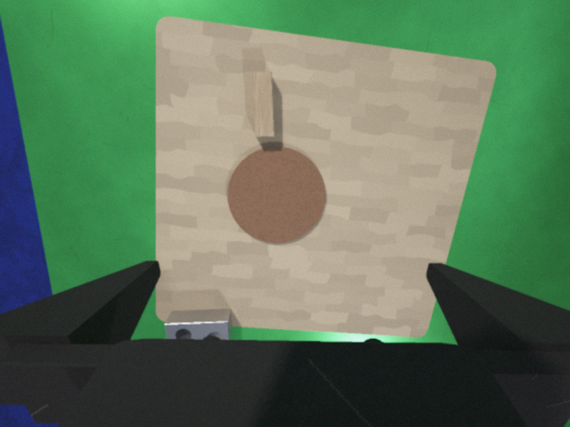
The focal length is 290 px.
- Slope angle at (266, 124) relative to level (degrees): 0°
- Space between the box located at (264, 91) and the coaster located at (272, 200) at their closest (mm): 9 mm
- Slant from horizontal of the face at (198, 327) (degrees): 1°
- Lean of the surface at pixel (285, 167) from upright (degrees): 90°
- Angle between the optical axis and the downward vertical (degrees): 15°
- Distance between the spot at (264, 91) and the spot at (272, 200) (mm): 100 mm
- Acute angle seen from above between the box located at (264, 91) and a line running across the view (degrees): 88°
